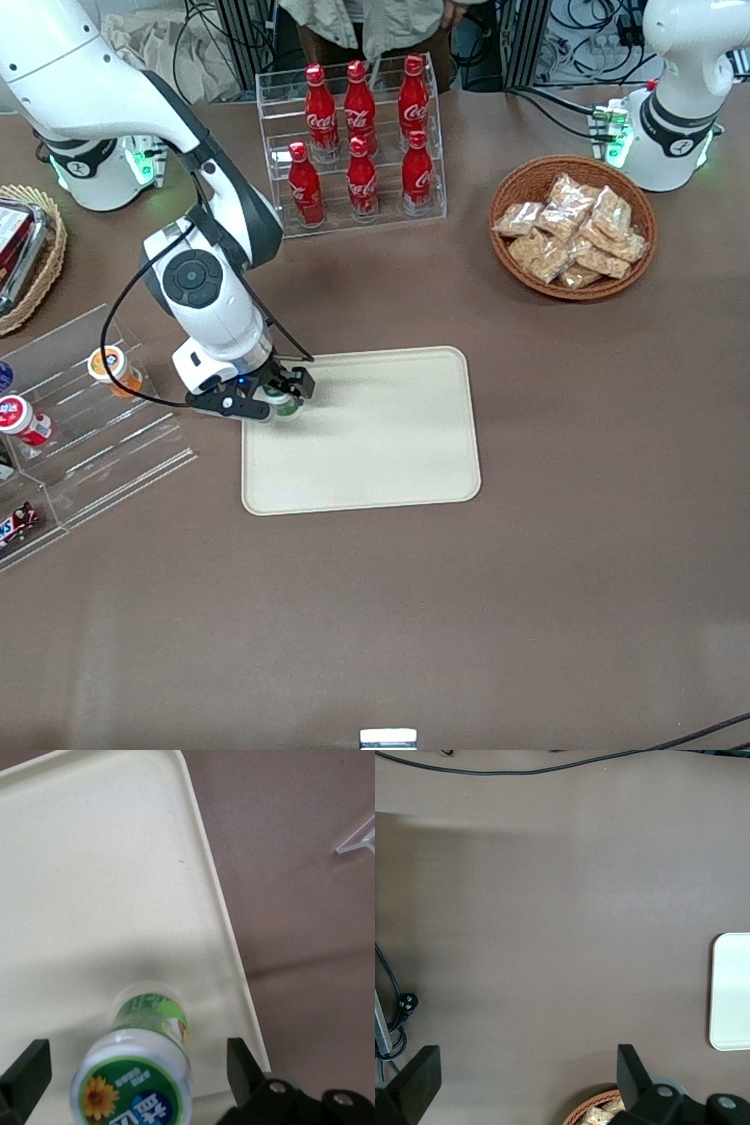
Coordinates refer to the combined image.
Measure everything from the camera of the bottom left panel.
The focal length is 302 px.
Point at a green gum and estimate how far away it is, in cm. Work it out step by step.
Position in the image: (141, 1062)
Endpoints: (83, 1058), (188, 1058)
Size in the image = 188 - 83 = 105 px
True size: about 4.7 cm
Distance = focal length * true size / size in the image = 302 * 4.7 / 105 = 13.5 cm
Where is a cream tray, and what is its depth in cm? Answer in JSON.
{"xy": [24, 890], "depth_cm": 21.0}
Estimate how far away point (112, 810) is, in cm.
19.9
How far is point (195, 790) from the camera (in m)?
0.195
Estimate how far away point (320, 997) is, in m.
0.201
